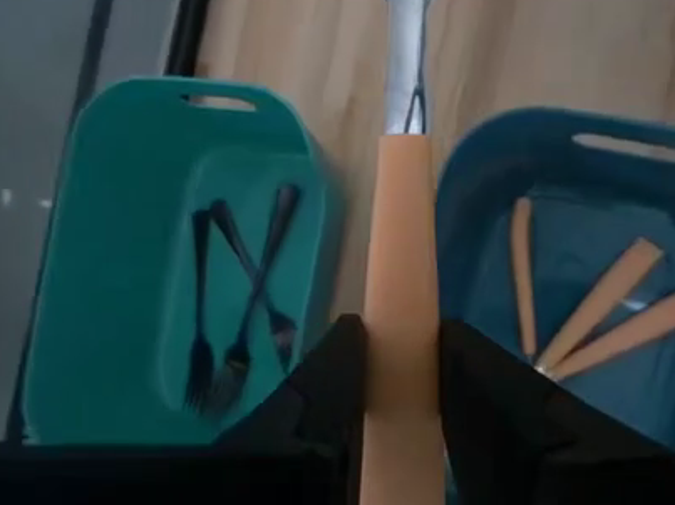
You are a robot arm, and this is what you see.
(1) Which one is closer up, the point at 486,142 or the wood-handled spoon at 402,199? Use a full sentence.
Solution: Of the point at 486,142 and the wood-handled spoon at 402,199, the one in front from the camera's view is the wood-handled spoon at 402,199.
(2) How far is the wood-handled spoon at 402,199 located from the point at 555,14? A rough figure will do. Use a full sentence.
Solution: The vector from the wood-handled spoon at 402,199 to the point at 555,14 has a length of 37 cm.
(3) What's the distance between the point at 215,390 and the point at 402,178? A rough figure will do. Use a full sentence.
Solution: The direct distance between the point at 215,390 and the point at 402,178 works out to 39 cm.
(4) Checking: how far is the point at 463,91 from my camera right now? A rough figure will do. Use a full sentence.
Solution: The point at 463,91 appears at a camera distance of 41 cm.
